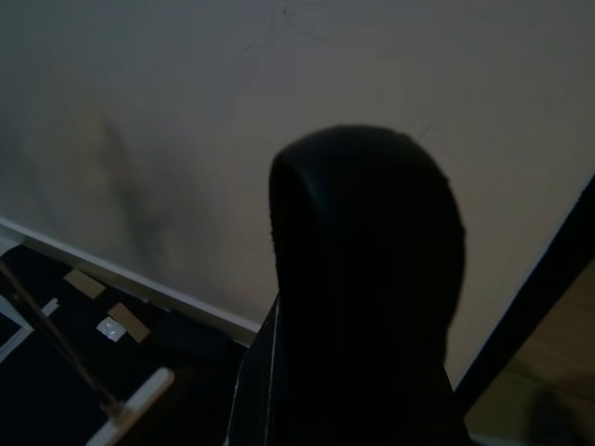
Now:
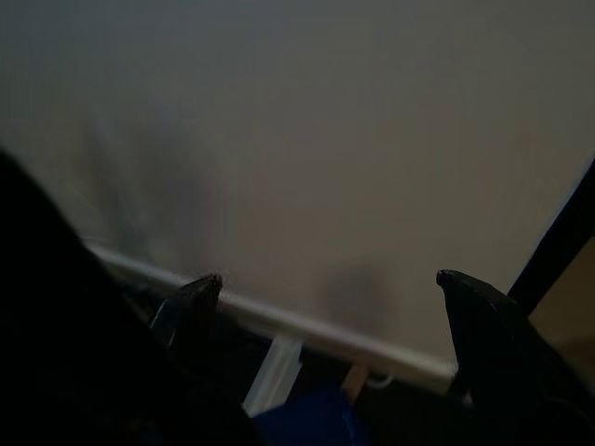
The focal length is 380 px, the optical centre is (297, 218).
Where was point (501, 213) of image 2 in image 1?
[501, 284]
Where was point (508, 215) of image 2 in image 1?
[507, 286]
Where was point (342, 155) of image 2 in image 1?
hidden
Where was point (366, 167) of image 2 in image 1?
hidden
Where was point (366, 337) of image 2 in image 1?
hidden
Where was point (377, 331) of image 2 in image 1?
hidden
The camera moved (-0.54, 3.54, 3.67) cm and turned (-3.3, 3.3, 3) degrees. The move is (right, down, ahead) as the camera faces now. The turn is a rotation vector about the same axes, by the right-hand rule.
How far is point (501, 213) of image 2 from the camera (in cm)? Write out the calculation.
Same point in image 1: (501, 284)
Lens distortion: small
Corrected for the turn = (501, 284) rotated by (3.3, -3.3, -3) degrees = (475, 250)
Disparity in y = 250 - 213 = 37 px
Pixels from centre = 250 - 218 = 32 px
Depth = (focal length * move down - pixels from centre * move ahead) / disparity = (380 * 3.54 - 32 * 3.67) / 37 = (1345.2 - 117.44) / 37 = 1227.76 / 37 = 33.2 cm
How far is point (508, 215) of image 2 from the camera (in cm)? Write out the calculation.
Same point in image 1: (507, 286)
Lens distortion: small
Corrected for the turn = (507, 286) rotated by (3.3, -3.3, -3) degrees = (480, 252)
Disparity in y = 252 - 215 = 37 px
Pixels from centre = 252 - 218 = 34 px
Depth = (focal length * move down - pixels from centre * move ahead) / disparity = (380 * 3.54 - 34 * 3.67) / 37 = (1345.2 - 124.78) / 37 = 1220.42 / 37 = 33.0 cm
